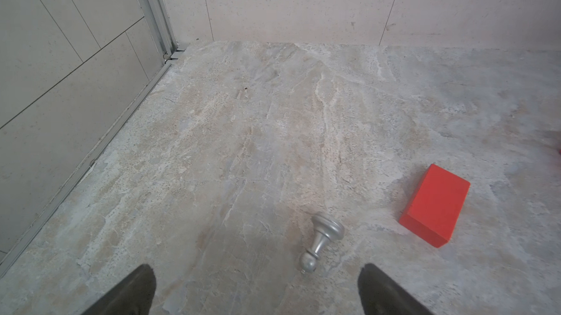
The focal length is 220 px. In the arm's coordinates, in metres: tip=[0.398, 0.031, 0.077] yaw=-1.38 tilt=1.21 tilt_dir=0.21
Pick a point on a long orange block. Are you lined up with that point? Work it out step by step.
Long orange block: pixel (429, 218)
Going straight down, the gripper lands at: (264, 300)
Gap right in the image ≈ 0.121 m
Gap up in the image ≈ 0.042 m
Image right, in the arm's axes = (cos(yaw), sin(yaw)) = (cos(-1.38), sin(-1.38)) = (0.190, -0.982)
Image up, in the arm's axes = (-sin(yaw), cos(yaw)) = (0.982, 0.190)
Move = gap right × image right + gap up × image up = 0.121 × (0.190, -0.982) + 0.042 × (0.982, 0.190) = (0.064, -0.111) m
Goal = tip + move = (0.398, 0.031) + (0.064, -0.111) = (0.462, -0.080) m
Length of the move = √(0.064² + (-0.111)²) = 0.128 m
Lined up (within 0.02 m)? 0.128 ≥ 0.02, so no
